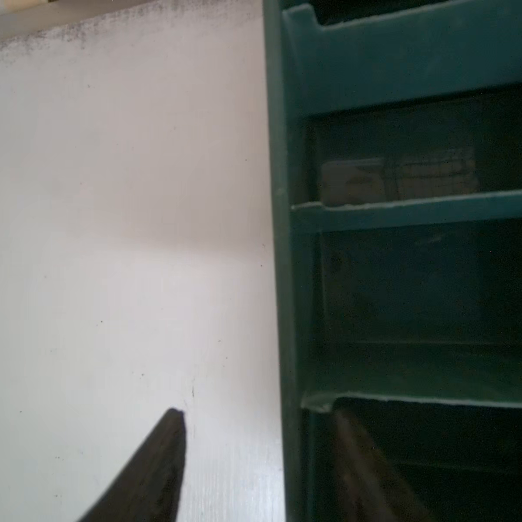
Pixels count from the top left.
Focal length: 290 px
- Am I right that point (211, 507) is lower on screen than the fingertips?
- yes
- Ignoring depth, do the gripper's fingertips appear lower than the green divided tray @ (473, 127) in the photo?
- yes
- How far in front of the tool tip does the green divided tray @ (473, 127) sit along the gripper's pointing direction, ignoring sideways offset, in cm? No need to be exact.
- approximately 9 cm
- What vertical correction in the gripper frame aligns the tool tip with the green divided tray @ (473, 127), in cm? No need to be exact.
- up: 8 cm
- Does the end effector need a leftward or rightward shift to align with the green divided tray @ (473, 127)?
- right
